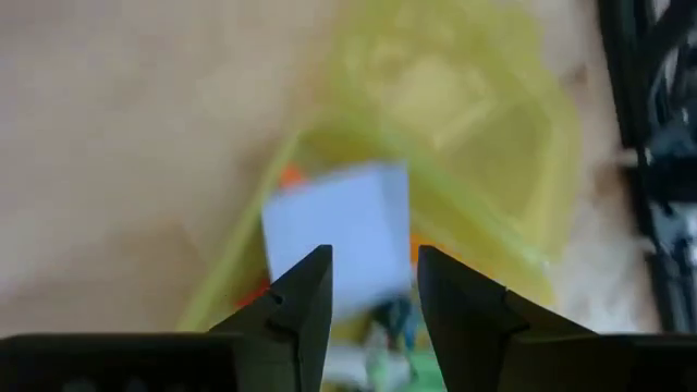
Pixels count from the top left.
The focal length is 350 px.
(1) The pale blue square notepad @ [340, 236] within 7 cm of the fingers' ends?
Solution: Yes.
